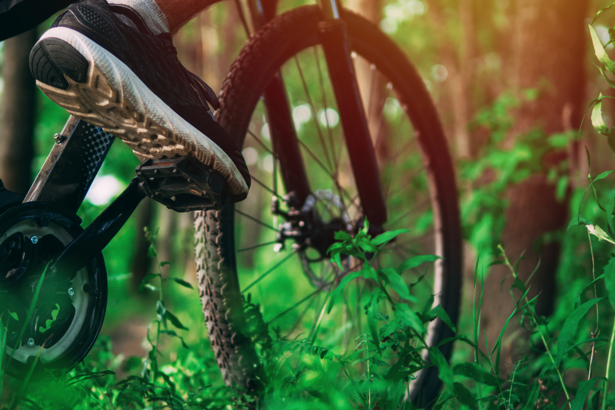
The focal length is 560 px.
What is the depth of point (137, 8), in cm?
64.9
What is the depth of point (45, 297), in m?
0.603
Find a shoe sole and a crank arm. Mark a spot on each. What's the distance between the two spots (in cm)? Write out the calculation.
Shoe sole: pixel (120, 102), depth ≈ 58.5 cm
Crank arm: pixel (99, 232), depth ≈ 63.2 cm
Difference in the image plane ≈ 14.4 cm
Depth difference = 63.2 - 58.5 = 4.7 cm
Straight-line distance = sqrt(difference in the image plane^2 + depth difference^2) = sqrt(14.4^2 + 4.7^2) = 15.1 cm
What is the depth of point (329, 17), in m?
0.868
